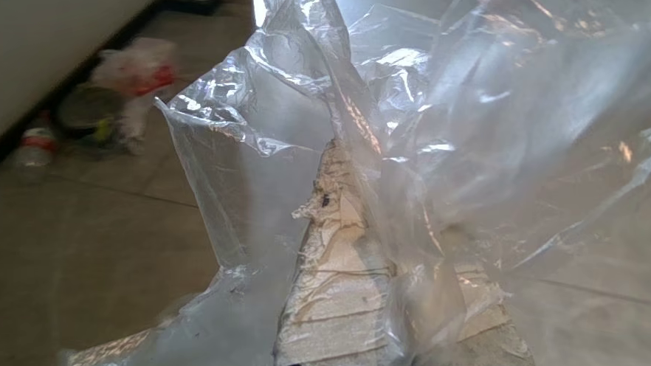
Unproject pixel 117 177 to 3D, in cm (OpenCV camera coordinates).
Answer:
(-45.2, -1.2, 104.7)

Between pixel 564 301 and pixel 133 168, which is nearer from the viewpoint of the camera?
pixel 564 301

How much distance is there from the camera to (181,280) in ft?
2.845

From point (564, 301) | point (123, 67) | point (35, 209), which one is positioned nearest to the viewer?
point (564, 301)

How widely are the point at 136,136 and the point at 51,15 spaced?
373 millimetres

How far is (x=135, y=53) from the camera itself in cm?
119.7

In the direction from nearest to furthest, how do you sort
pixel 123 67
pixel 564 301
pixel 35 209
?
pixel 564 301
pixel 35 209
pixel 123 67

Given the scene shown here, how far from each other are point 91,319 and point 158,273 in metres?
0.128

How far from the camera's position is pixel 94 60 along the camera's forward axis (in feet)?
4.315

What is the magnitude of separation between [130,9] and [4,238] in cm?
79.3

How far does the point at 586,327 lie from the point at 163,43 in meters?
1.143

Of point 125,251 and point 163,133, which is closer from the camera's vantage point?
point 125,251

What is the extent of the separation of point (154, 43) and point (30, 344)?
2.531 feet

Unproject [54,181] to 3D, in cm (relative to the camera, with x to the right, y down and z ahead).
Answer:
(-58.3, -0.3, 103.8)

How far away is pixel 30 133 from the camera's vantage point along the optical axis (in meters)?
1.055

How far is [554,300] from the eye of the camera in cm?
82.9

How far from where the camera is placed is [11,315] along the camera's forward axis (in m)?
0.825

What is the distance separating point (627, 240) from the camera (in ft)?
2.999

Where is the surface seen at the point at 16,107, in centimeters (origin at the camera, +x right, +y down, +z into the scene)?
(-71.1, -17.4, 110.3)

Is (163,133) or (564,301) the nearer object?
(564,301)

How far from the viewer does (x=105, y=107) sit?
109.3 cm

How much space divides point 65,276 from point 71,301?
0.058 meters

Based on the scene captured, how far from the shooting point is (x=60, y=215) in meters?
0.975
